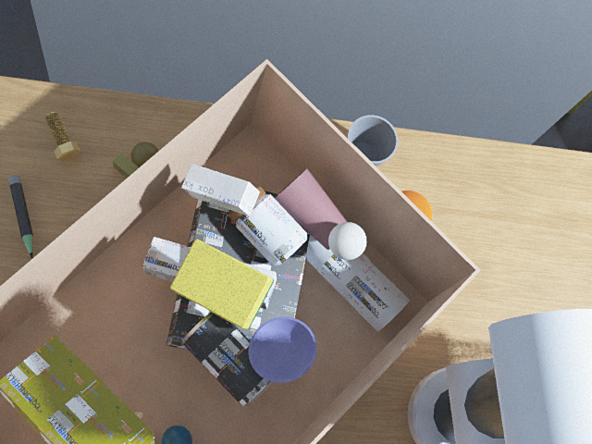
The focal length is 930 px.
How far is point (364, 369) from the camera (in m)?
1.354
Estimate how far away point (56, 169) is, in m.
1.392
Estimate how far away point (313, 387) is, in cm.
135.8
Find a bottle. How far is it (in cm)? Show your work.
Pixel: (359, 284)
Edge pixels: (328, 251), (394, 317)
Apparent size = √((394 - 328)² + (317 - 251)²) = 93 px
True size ≈ 13.5 cm
Depth = focal length × true size / apparent size = 930 × 13.5 / 93 = 135.0 cm
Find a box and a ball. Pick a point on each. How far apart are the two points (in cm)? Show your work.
Box: at (220, 190), depth ≈ 121.1 cm
Ball: at (347, 240), depth ≈ 124.1 cm
Gap in the image plane ≈ 18.0 cm
Depth gap = 124.1 - 121.1 = 3.0 cm
Distance = √(gap in the image plane² + depth gap²) = √(18.0² + 3.0²) = 18.2 cm
